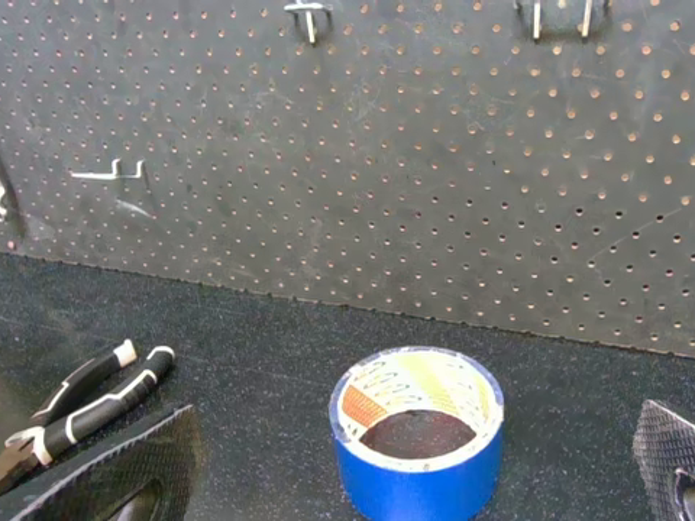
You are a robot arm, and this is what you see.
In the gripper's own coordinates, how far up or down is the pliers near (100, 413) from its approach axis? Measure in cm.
15.6cm down
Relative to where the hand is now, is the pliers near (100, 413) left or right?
left
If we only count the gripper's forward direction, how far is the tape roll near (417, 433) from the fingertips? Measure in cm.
14.0cm
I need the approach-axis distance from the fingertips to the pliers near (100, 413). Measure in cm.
14.7cm
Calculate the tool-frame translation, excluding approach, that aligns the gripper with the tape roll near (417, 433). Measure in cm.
0.4cm to the left / 16.2cm down
